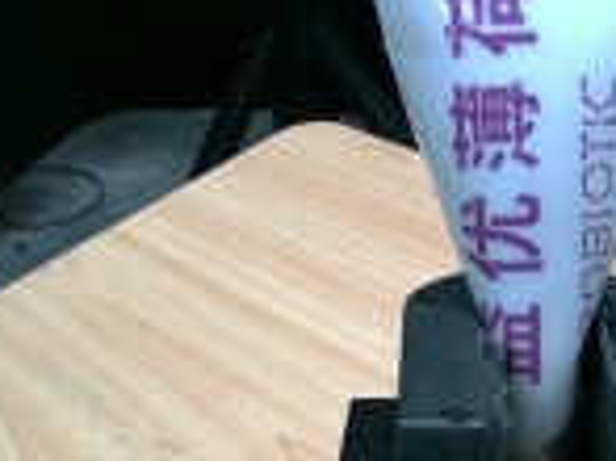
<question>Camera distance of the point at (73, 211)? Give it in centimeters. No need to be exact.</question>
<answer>168 cm</answer>
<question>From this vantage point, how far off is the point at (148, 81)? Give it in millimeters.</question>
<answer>1737 mm</answer>
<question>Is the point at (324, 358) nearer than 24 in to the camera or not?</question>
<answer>yes</answer>
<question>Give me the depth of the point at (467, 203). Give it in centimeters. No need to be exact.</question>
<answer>9 cm</answer>
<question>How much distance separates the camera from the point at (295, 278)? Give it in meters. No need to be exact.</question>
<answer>0.40 m</answer>
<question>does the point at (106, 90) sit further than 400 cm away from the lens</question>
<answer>no</answer>
